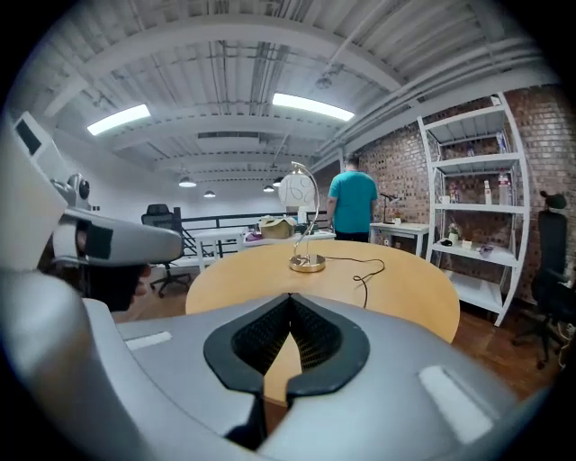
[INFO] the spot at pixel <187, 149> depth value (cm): 314
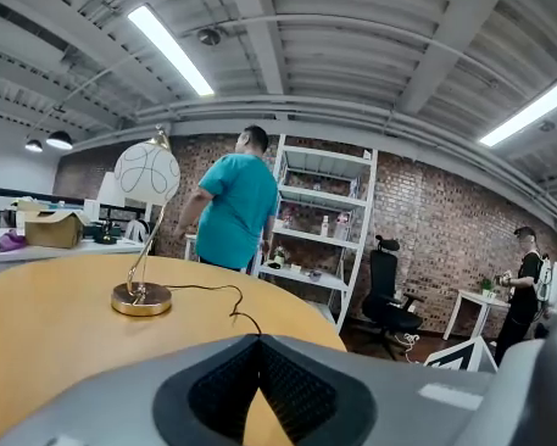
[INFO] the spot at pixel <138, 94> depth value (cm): 241
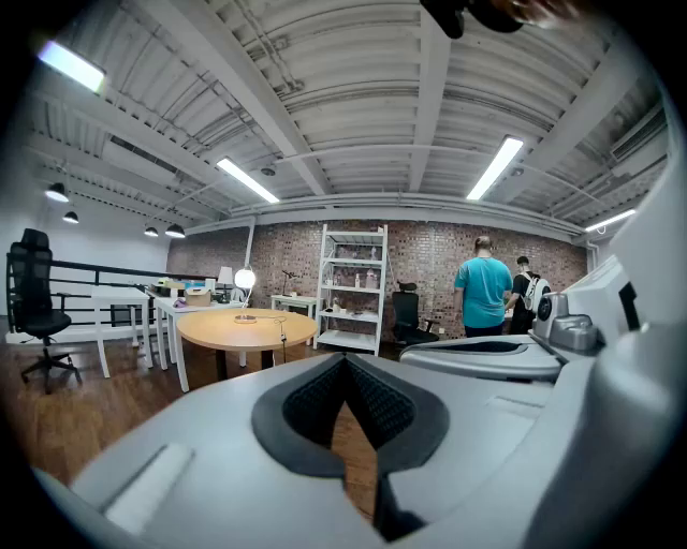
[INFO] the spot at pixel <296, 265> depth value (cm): 335
